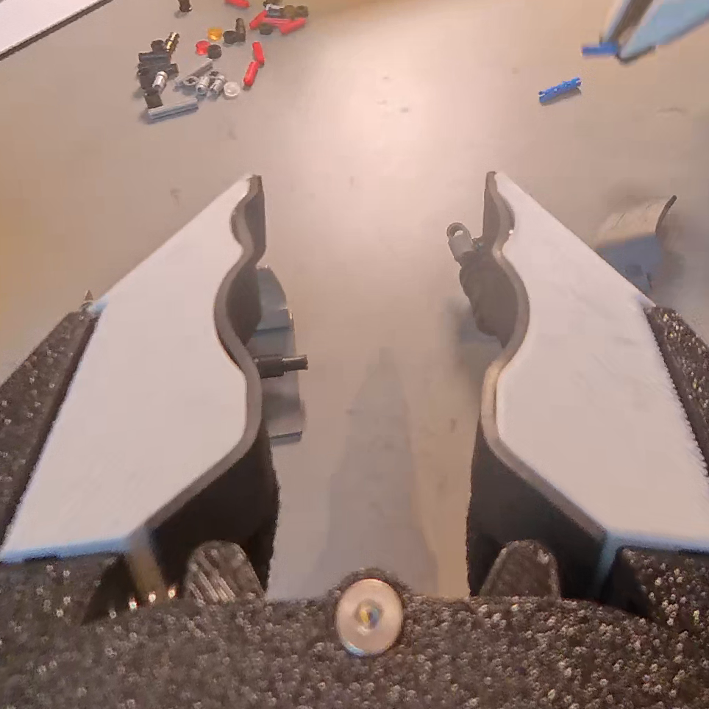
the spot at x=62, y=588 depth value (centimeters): 6.5
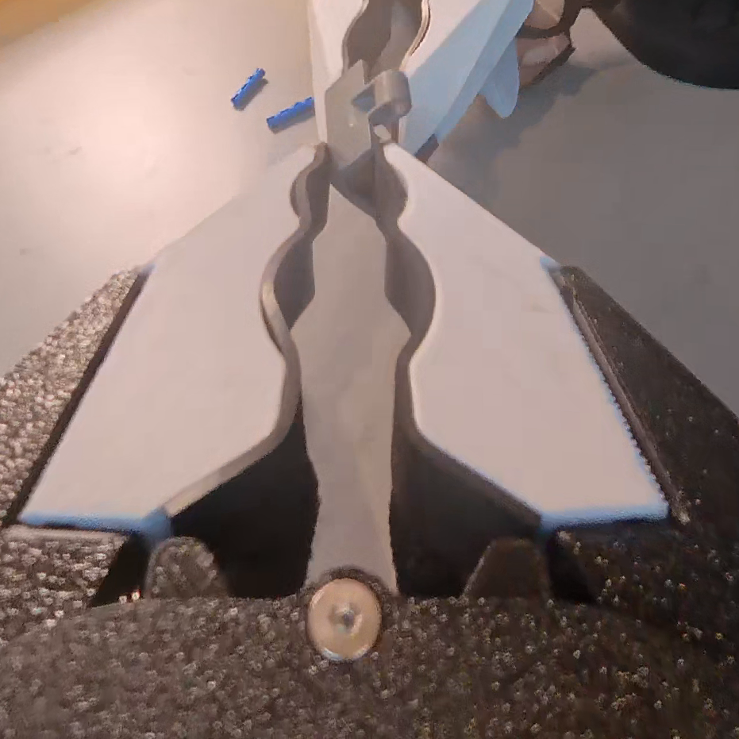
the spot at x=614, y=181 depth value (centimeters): 25.1
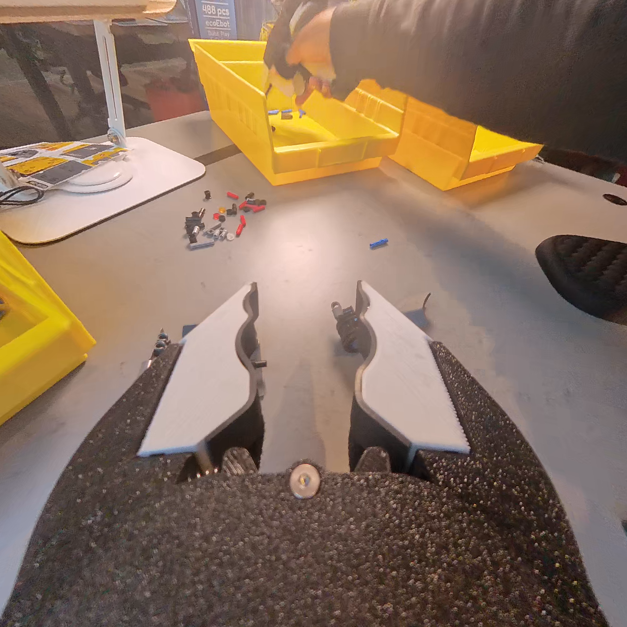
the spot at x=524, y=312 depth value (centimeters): 26.3
